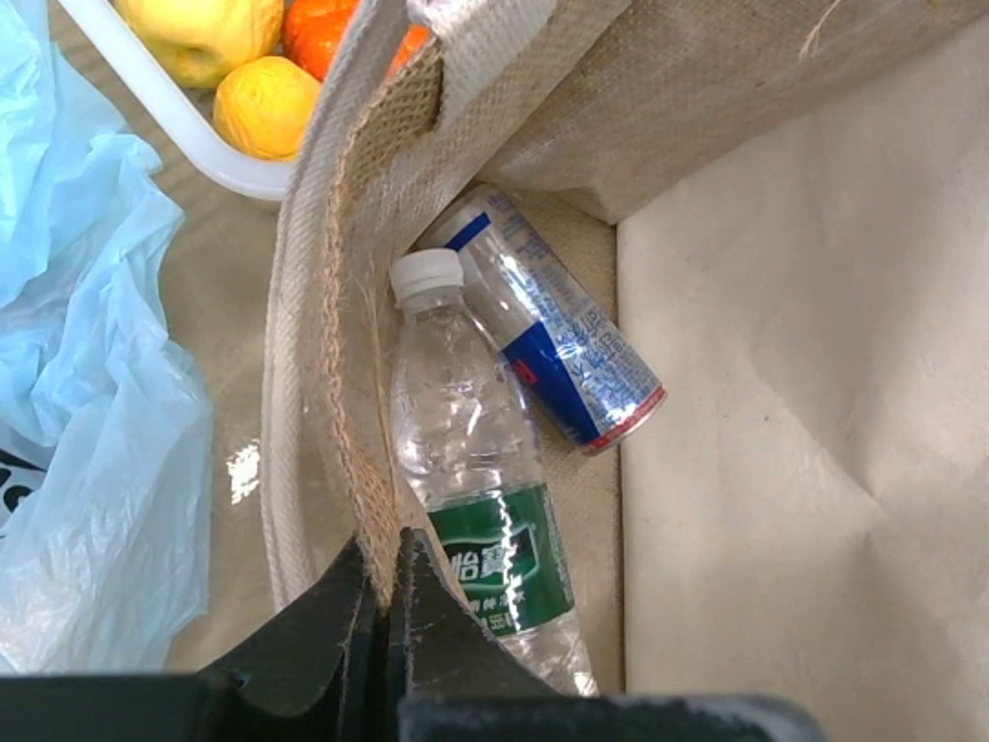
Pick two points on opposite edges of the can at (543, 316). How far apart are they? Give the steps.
Physical size ≈ 4.7 cm
Endpoints: (502, 351), (579, 286)
Size in the image = √((579 − 502)² + (351 − 286)²) = 101 px
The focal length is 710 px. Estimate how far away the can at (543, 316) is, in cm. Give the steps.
Depth = focal length × physical size ÷ size in the image = 710 × 4.7 ÷ 101 = 33.0 cm
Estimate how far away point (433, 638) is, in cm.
8.7
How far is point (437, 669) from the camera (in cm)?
7.8
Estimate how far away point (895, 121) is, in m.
0.262
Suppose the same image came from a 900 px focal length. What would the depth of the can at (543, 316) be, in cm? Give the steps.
Depth = focal length × physical size ÷ size in the image = 900 × 4.7 ÷ 101 = 41.9 cm
